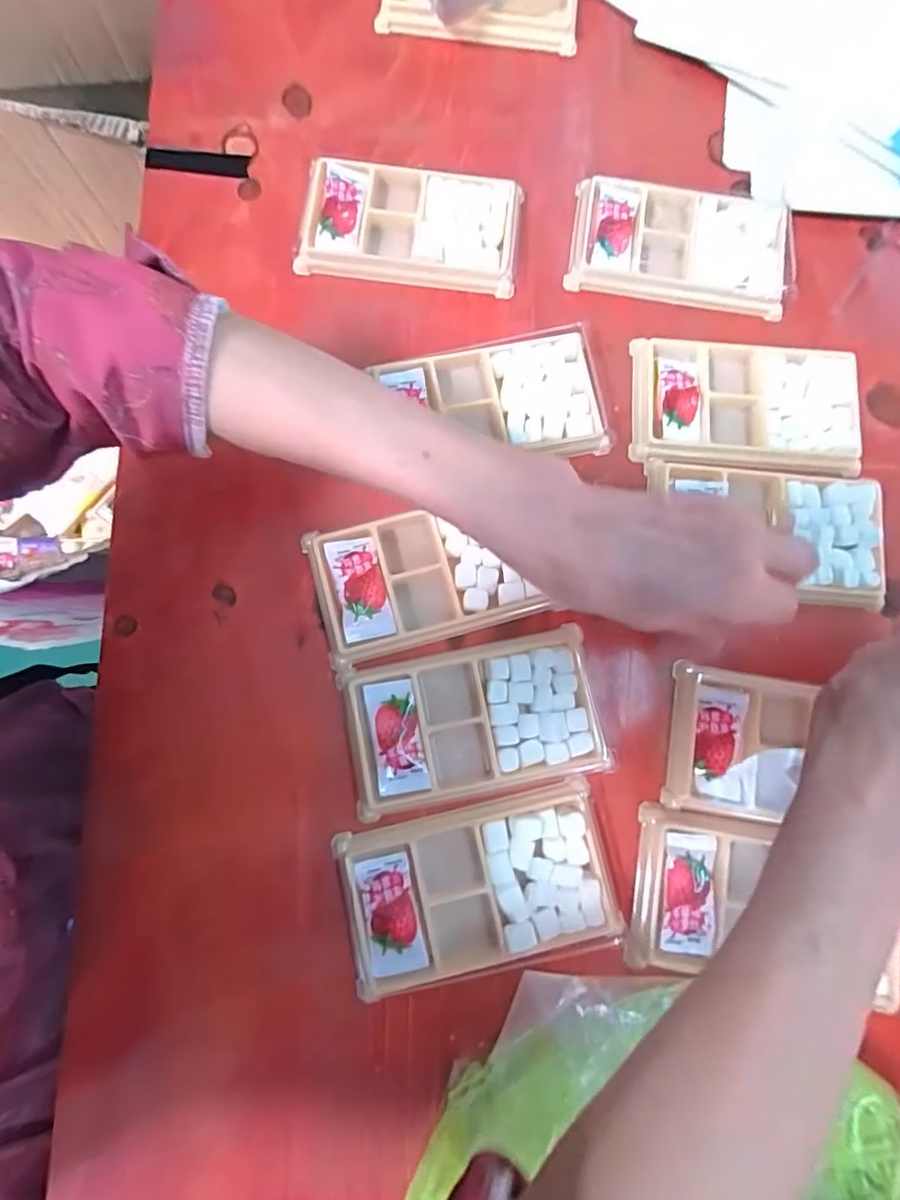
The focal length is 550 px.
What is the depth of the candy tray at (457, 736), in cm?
29.5
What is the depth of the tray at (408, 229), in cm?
34.3
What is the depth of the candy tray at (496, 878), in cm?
28.0
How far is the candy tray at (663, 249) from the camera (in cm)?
34.5
